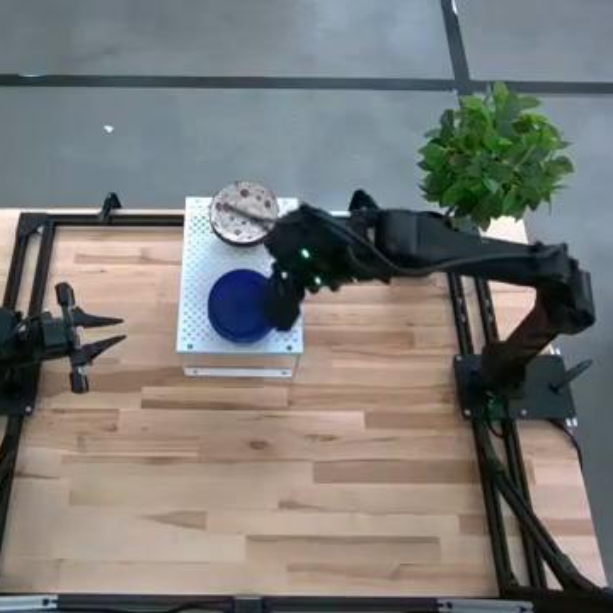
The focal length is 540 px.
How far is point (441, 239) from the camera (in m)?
0.626
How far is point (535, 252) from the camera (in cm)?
63.4
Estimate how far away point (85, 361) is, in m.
0.868
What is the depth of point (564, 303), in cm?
64.9
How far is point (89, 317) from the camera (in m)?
0.893
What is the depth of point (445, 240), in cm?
62.6
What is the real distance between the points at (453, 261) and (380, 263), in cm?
9.2
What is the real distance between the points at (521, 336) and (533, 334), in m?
0.037
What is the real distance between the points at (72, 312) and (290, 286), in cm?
38.0
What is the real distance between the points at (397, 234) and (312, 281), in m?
0.145
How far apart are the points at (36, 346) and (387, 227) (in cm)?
56.7
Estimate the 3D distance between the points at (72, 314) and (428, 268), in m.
0.563
